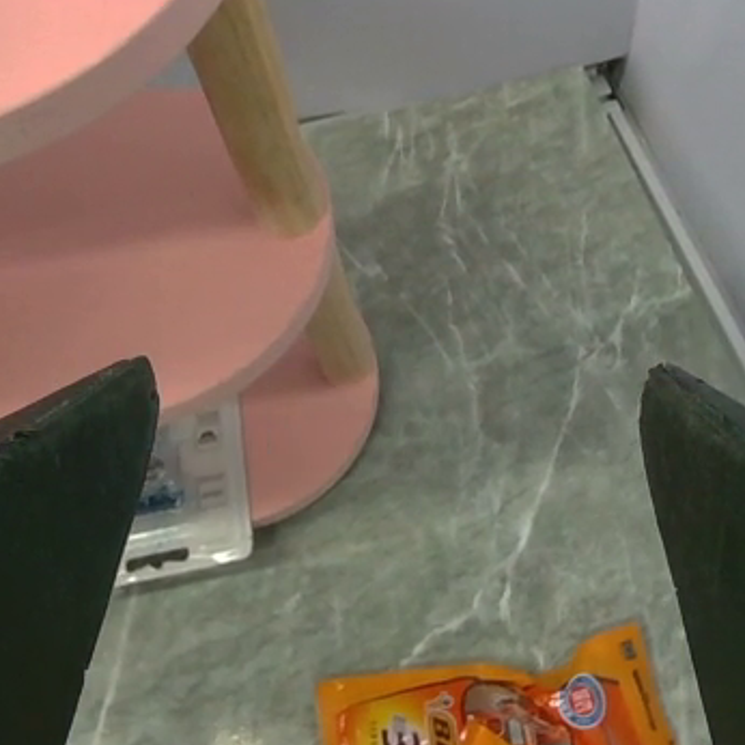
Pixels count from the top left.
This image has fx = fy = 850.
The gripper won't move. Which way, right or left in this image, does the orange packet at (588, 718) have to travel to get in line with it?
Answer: Left
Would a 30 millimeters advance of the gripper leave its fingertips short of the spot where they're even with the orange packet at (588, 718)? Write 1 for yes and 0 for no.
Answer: 0
